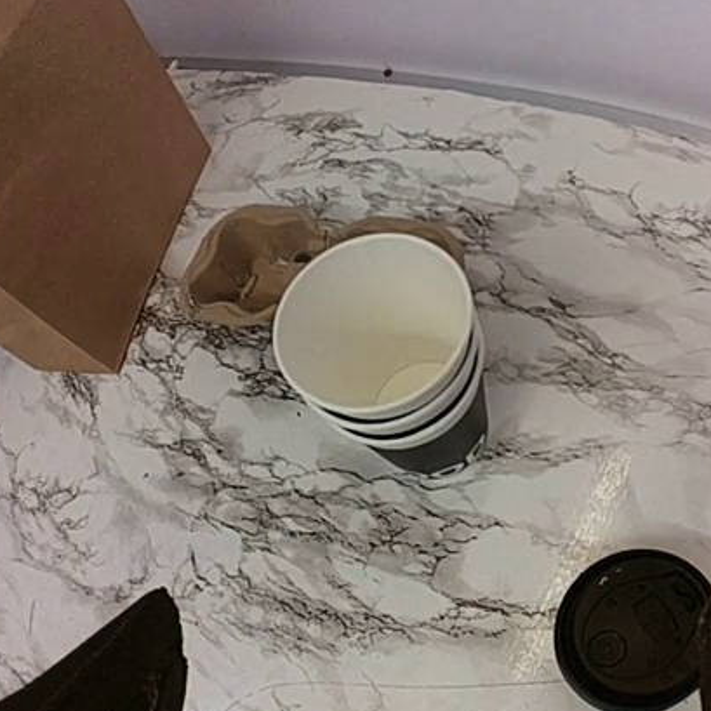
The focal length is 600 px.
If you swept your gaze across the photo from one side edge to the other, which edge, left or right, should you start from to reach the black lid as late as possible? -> left
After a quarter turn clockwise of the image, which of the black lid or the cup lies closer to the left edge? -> the black lid
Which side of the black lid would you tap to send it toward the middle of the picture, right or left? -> right
